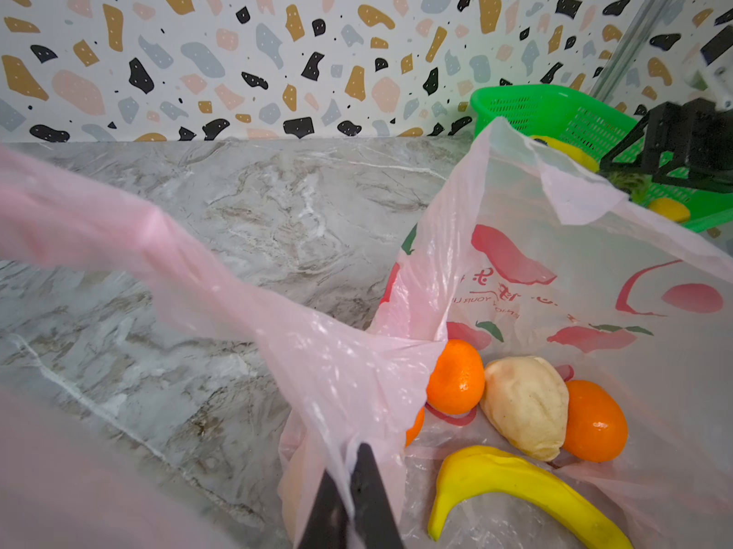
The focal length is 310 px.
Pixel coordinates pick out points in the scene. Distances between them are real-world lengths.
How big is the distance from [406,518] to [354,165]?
1.523 ft

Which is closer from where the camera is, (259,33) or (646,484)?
(646,484)

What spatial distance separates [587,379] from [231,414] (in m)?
0.310

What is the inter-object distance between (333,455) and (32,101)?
651 mm

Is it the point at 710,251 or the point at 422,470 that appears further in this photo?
the point at 422,470

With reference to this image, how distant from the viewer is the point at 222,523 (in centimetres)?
21.7

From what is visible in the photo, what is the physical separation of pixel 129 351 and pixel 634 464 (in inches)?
17.82

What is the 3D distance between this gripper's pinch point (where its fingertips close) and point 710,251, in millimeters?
188

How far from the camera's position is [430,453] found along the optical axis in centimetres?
26.9

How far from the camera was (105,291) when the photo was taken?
0.318 m

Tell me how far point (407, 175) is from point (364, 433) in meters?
0.492

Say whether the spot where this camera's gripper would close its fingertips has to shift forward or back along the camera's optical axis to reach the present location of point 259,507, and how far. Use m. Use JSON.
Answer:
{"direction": "forward", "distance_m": 0.134}

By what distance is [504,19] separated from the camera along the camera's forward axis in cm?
56.8

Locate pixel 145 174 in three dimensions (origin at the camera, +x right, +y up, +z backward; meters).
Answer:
(-0.318, 0.134, -0.436)

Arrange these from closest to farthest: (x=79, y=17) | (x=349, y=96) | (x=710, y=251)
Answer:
(x=710, y=251)
(x=79, y=17)
(x=349, y=96)

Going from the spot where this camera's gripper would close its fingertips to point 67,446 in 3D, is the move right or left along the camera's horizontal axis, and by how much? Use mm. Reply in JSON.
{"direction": "left", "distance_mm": 234}

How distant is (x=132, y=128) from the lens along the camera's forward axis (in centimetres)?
49.5

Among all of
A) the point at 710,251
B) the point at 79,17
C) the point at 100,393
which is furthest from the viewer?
the point at 79,17

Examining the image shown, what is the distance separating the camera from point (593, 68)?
27.10 inches

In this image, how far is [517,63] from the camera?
630mm

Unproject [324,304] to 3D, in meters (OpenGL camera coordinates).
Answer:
(-0.049, -0.033, -0.349)

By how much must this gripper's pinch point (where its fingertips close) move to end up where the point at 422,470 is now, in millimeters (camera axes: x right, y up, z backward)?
(51, -104, -166)

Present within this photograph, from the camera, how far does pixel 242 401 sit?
272 mm

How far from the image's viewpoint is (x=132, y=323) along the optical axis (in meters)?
0.300

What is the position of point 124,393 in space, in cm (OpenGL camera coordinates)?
(-21.4, -9.9, -26.0)

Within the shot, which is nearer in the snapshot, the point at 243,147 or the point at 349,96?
the point at 243,147

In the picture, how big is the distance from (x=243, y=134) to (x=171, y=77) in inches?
4.88
